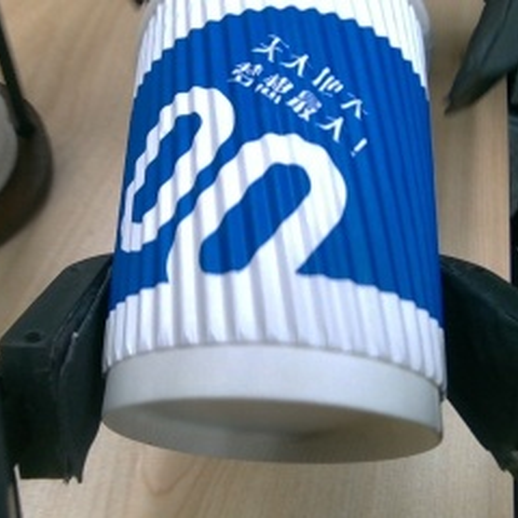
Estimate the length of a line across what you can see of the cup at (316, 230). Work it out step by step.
Actual size ≈ 4.8 cm
Edge pixels: (119, 230), (434, 230)
Apparent size = 434 - 119 = 315 px
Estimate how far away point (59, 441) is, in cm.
6.6
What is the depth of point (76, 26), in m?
0.27
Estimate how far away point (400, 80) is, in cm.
7.4
